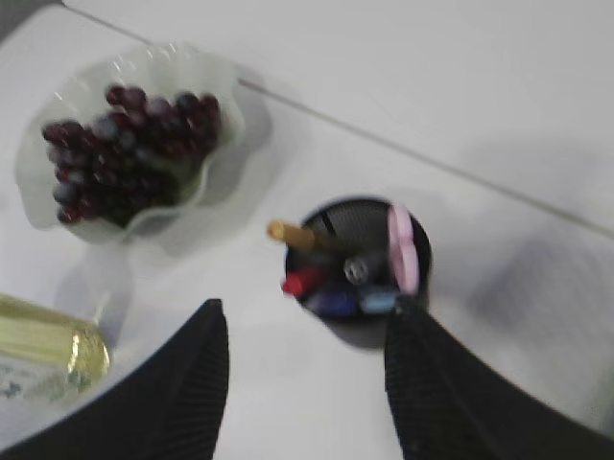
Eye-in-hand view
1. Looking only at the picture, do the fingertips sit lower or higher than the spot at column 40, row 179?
The fingertips are lower in the picture.
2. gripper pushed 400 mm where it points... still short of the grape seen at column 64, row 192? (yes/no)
no
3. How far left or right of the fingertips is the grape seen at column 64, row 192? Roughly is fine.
7 in to the left, roughly.
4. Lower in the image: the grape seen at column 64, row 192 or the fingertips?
In the image, the fingertips appear lower than the grape seen at column 64, row 192.
